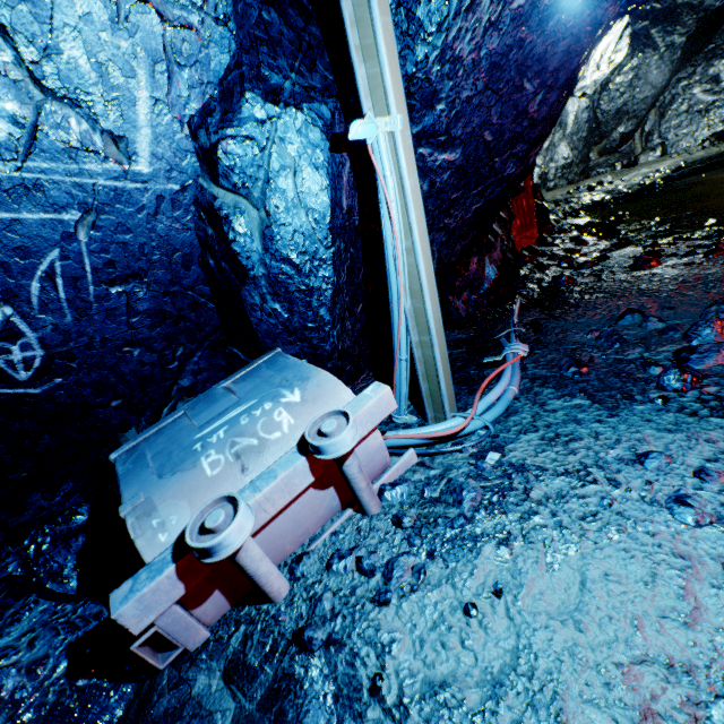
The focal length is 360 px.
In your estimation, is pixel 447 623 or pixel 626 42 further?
pixel 626 42

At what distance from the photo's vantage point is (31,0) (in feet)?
4.83

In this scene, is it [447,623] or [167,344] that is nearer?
[447,623]

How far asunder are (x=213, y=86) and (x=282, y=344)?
5.49ft

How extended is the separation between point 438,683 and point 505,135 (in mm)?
3387

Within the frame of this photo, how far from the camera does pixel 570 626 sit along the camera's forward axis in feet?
4.37

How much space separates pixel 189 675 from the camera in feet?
5.43

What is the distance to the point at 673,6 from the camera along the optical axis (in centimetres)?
1153

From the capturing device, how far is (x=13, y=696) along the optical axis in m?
1.63

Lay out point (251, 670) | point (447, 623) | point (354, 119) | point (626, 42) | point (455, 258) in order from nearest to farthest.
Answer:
point (447, 623), point (251, 670), point (354, 119), point (455, 258), point (626, 42)

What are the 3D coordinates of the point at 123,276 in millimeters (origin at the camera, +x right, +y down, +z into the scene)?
(-1529, -548, 2324)

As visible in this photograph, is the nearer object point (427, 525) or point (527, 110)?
point (427, 525)

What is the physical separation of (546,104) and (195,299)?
9.96 feet

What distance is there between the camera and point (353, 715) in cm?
132

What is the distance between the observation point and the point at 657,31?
11.8m

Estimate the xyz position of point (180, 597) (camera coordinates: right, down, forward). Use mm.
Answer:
(-811, 1053, 1616)

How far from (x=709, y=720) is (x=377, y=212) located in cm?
314

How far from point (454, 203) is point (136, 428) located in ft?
11.1

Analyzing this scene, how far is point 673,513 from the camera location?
1561 mm

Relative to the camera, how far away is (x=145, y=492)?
1910 millimetres

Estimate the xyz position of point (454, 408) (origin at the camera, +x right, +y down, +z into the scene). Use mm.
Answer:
(668, 340, 2621)

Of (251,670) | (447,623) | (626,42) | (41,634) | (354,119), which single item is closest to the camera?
(447,623)

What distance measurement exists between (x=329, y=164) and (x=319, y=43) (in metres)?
0.72
